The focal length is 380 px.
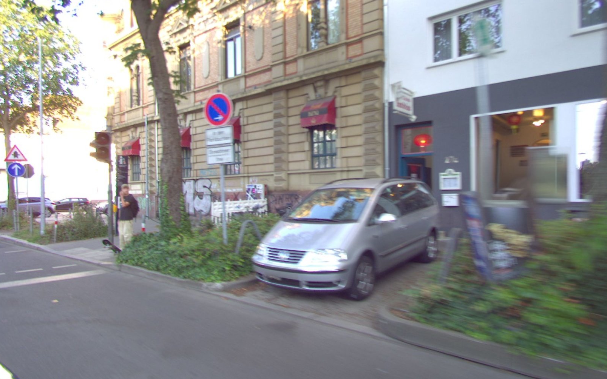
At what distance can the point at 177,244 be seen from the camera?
7745 mm

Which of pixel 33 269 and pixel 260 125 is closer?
pixel 33 269

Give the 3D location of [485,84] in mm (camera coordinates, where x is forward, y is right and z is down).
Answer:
(3944, 1915, -1066)

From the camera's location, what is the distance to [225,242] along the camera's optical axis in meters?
7.85

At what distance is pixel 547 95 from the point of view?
8620mm

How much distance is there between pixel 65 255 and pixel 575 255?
11.4 m

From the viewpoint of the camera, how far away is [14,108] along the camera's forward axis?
68.3 ft

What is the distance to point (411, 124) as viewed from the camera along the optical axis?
1101 centimetres

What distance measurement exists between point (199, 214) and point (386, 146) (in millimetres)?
5632

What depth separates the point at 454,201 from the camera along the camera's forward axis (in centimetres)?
987

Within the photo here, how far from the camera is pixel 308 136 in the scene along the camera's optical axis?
13040 millimetres

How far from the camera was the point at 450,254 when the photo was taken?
7.75m

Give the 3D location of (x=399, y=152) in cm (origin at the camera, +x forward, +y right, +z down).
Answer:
(1122, 286, -108)

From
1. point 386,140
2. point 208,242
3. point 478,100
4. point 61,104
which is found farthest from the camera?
point 61,104

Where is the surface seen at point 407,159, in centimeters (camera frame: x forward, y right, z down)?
(1137, 316, -88)

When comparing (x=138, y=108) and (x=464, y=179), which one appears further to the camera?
(x=138, y=108)

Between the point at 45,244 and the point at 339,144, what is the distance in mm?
10012

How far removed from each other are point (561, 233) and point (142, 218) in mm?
8129

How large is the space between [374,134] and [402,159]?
3.62 feet

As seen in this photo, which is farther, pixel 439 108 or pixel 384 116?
pixel 384 116

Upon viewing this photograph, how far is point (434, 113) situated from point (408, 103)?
74 centimetres

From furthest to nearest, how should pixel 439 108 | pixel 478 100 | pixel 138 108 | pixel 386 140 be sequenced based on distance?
1. pixel 138 108
2. pixel 386 140
3. pixel 439 108
4. pixel 478 100

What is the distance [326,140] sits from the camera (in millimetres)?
12648
